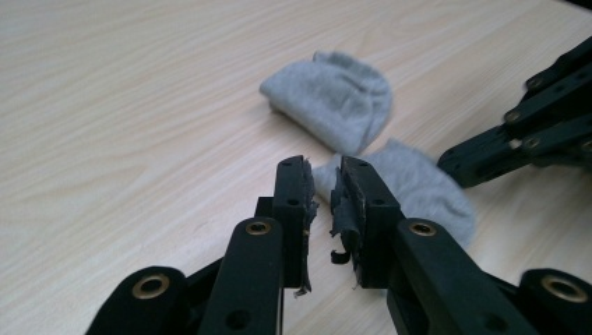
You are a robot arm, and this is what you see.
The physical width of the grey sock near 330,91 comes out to 0.08 m.
